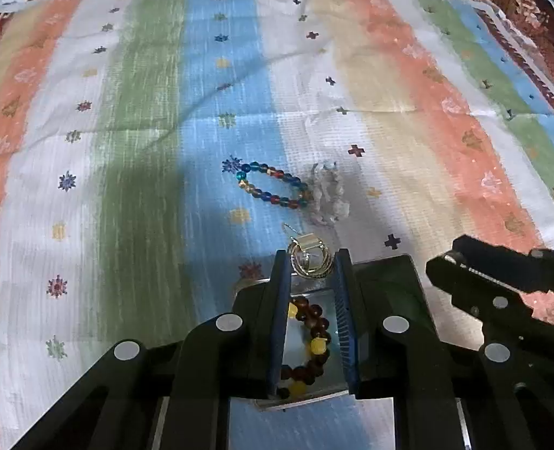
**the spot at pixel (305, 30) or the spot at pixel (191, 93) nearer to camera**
The spot at pixel (191, 93).

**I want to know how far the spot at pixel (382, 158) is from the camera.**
About 36.6 cm.

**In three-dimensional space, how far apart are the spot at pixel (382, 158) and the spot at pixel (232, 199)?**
About 17.8 cm.

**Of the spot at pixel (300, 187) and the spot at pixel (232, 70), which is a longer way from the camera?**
The spot at pixel (232, 70).

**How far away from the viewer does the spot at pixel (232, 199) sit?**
About 32.9 cm.

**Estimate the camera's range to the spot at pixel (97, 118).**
About 34.6 cm.

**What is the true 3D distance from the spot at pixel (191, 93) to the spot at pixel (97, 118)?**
About 12.3 cm.

